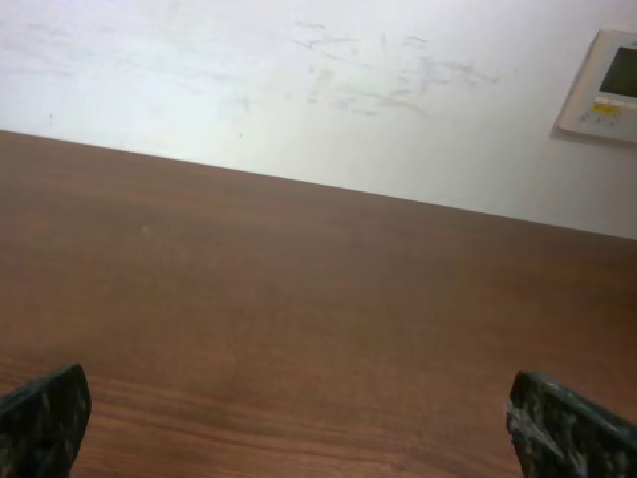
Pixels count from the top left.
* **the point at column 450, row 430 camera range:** 30 centimetres
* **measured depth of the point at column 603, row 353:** 41 centimetres
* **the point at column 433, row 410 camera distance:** 31 centimetres
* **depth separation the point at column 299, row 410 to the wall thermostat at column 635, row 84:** 25 centimetres
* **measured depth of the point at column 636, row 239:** 67 centimetres
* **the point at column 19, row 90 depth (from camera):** 56 centimetres
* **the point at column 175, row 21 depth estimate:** 52 centimetres
